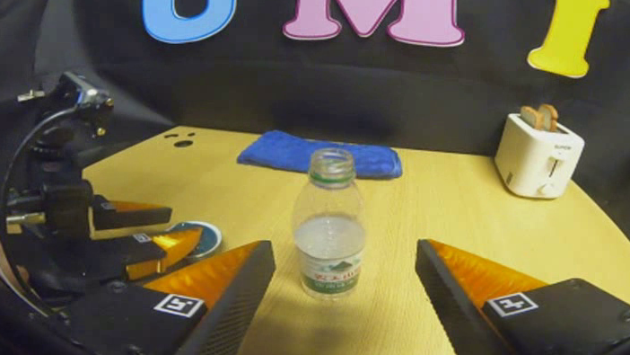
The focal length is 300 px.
distance camera to point column 300, row 237: 9.0 inches.
Euclidean point column 357, row 311–point column 300, row 237: 5.1 inches.
point column 272, row 102 observed depth: 25.8 inches.
depth to point column 202, row 303: 3.2 inches.
closest between point column 245, row 17 and point column 339, row 234: Point column 339, row 234.
camera range to point column 531, row 16: 14.1 inches.
measured depth of point column 357, row 311: 10.8 inches.
